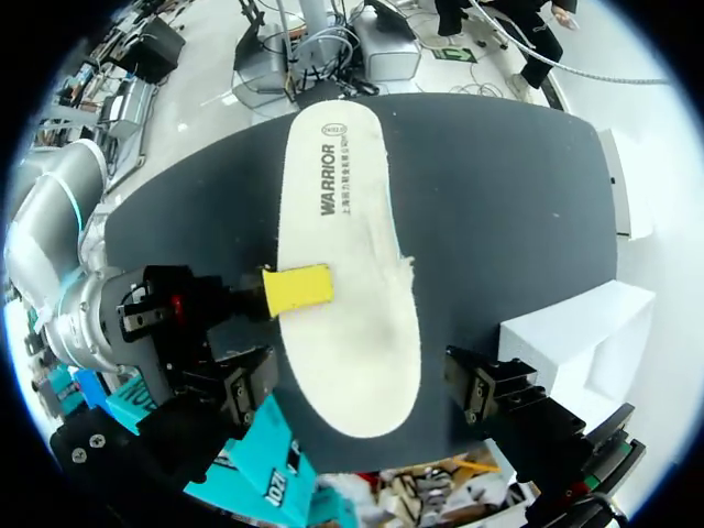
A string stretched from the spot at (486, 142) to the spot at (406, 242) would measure 8 inches.
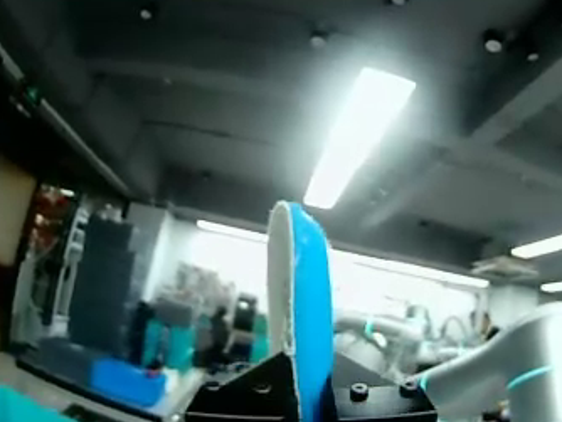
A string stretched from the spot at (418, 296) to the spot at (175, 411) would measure 148 inches.
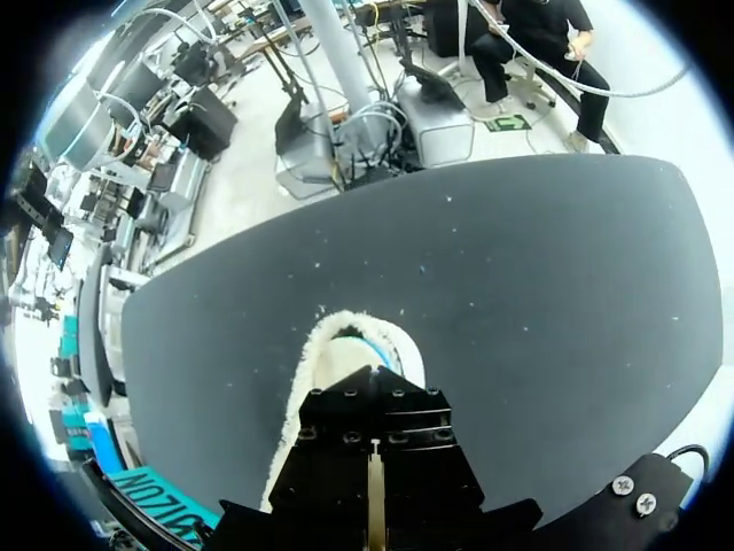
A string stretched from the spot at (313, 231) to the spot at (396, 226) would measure 3 inches.
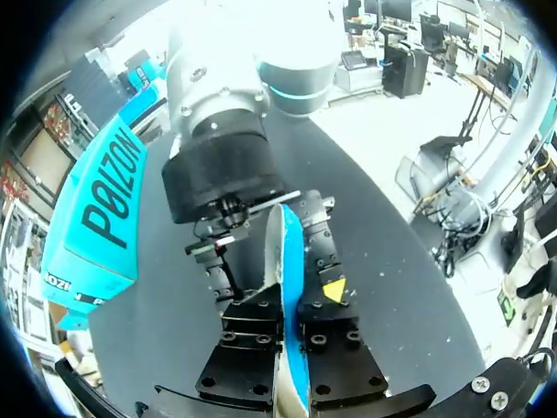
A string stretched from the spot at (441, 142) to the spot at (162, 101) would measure 58 inches.
